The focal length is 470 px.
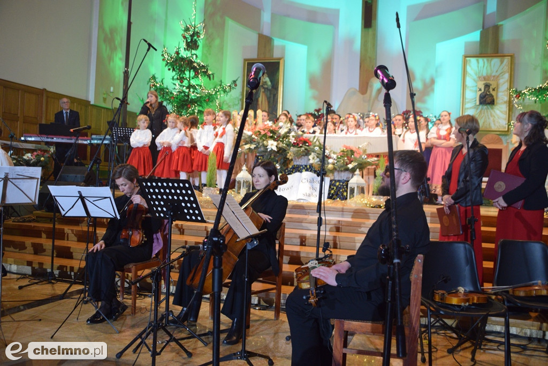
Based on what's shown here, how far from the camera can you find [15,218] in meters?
7.72

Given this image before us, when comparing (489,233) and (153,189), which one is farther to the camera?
(489,233)

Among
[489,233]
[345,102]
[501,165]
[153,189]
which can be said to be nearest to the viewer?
[153,189]

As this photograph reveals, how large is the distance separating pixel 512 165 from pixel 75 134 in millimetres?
7387

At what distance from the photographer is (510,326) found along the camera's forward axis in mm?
4105

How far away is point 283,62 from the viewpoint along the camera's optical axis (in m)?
14.6

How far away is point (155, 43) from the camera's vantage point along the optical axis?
1499cm

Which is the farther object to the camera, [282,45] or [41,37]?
[282,45]

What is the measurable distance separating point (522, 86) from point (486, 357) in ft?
34.7

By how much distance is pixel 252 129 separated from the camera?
841cm

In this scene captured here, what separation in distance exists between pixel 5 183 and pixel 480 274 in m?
4.05

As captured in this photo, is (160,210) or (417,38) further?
(417,38)

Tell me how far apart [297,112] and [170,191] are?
1156 cm

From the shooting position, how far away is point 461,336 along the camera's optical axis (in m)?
4.02

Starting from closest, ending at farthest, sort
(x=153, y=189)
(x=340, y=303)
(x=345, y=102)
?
(x=340, y=303) < (x=153, y=189) < (x=345, y=102)

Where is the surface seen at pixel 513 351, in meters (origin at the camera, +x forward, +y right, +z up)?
(3.80, 1.94, -1.37)

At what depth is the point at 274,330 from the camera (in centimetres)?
416

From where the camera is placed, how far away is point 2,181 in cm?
390

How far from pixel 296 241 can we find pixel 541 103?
8563 millimetres

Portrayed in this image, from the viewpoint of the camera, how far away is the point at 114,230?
180 inches

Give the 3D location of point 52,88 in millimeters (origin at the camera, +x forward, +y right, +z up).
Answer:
(11789, -5573, 2372)

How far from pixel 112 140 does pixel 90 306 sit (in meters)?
3.91

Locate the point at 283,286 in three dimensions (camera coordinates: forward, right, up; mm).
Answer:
(5078, 102, -1126)
